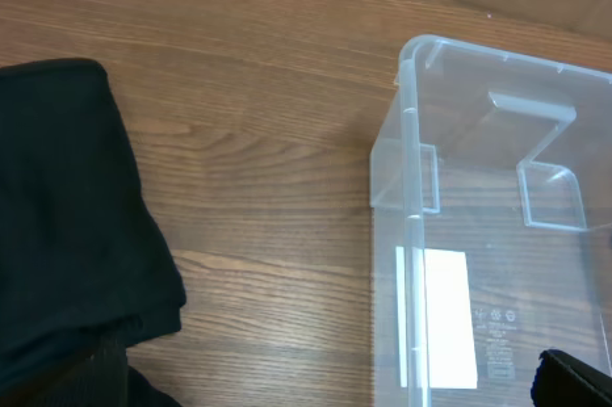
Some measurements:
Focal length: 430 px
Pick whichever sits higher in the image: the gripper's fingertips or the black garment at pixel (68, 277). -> The black garment at pixel (68, 277) is higher in the image.
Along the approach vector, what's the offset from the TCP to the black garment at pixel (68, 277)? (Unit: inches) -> Approximately 6.6 in.
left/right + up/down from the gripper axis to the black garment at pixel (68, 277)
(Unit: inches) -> Shift 7.0 in to the left and 3.7 in down.
